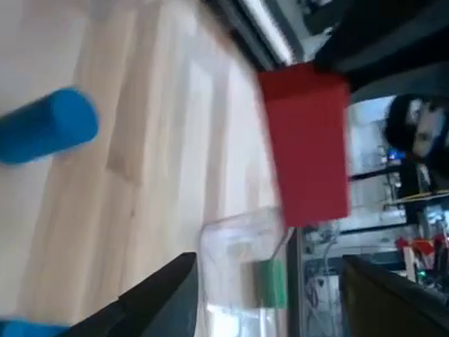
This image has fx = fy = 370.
Which side of centre, right or left, is the only one the red block at pixel (305, 92) is present in?
1) left
2) right
2)

If an object sitting exactly at the photo's centre swapped places with the red block at pixel (305, 92), which way would the red block at pixel (305, 92) move, left or right?
1) left
2) right
1)

Which direction, right or left, do you sweep the blue cylinder at pixel (50, 125) to get it closer to the gripper, as the camera sees it?
1) right
2) left
1)

Is the blue cylinder at pixel (50, 125) most distant from the right or left edge of the photo?
1) left
2) right
2)

